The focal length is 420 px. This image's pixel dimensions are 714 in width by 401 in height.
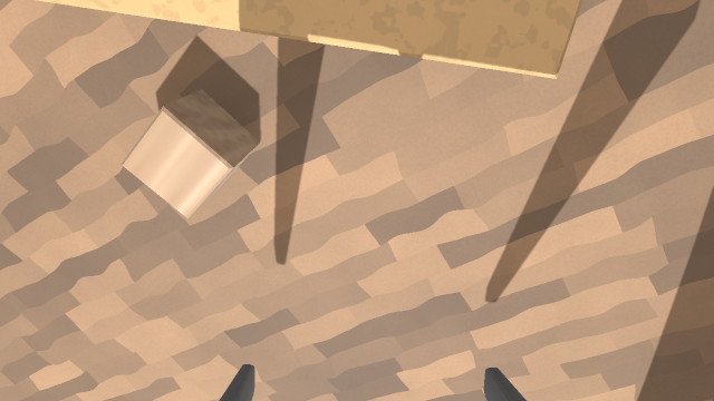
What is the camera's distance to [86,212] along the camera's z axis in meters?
0.16

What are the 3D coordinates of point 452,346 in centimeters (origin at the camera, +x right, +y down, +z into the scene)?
(3.7, 5.7, 16.3)

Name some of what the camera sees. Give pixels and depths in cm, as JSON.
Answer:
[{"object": "block", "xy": [190, 152], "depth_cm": 11.4}]

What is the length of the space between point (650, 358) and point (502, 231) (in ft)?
0.25

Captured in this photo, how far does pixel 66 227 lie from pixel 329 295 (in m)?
0.10

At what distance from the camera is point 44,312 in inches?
7.22

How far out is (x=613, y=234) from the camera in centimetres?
13.4

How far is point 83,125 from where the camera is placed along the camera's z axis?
0.463 ft

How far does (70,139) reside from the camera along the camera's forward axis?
14.4 cm

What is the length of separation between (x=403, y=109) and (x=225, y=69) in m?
0.06

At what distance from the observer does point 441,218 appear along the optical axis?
5.50 inches

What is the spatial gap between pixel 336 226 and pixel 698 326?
0.13 meters

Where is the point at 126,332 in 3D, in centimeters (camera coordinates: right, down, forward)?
(-9.9, 5.7, 18.2)

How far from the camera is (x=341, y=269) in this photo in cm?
15.4

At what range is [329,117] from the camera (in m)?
0.13

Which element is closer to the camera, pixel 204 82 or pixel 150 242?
pixel 204 82

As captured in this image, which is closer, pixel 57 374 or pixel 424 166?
pixel 424 166

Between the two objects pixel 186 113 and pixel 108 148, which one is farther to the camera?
pixel 108 148
